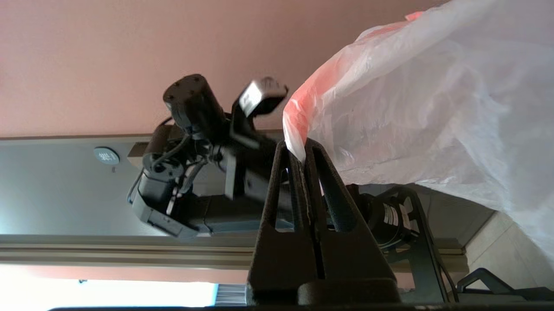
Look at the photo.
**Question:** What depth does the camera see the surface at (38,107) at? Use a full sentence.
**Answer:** The z-distance from the camera to the surface at (38,107) is 0.573m.

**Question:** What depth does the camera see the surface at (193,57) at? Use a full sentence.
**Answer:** The z-distance from the camera to the surface at (193,57) is 0.476m.

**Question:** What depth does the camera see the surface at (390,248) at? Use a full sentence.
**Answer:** The z-distance from the camera to the surface at (390,248) is 0.505m.

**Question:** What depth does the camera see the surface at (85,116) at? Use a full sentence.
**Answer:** The z-distance from the camera to the surface at (85,116) is 0.586m.

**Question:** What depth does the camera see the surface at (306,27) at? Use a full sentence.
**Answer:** The z-distance from the camera to the surface at (306,27) is 0.436m.

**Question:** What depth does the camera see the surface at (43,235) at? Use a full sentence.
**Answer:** The z-distance from the camera to the surface at (43,235) is 1.045m.

